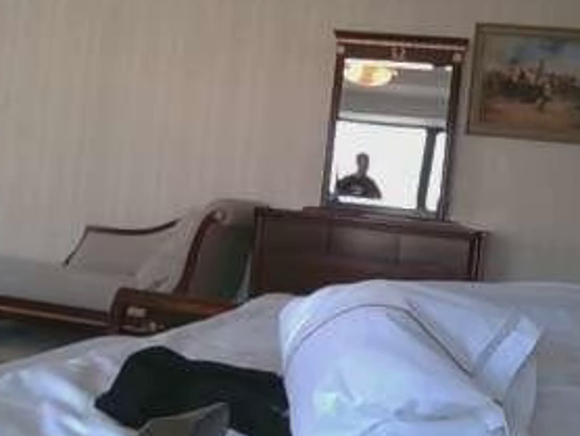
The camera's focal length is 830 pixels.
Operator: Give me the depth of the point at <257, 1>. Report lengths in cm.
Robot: Somewhere near 470.4 cm.
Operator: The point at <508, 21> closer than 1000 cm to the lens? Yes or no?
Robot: Yes.
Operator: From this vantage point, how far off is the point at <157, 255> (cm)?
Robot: The point at <157, 255> sits about 439.1 cm away.
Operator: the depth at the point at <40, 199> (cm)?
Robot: Approximately 508.3 cm.
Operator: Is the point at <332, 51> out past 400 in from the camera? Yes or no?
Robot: No.
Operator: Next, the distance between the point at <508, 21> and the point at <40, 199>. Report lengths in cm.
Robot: Roughly 290.7 cm.
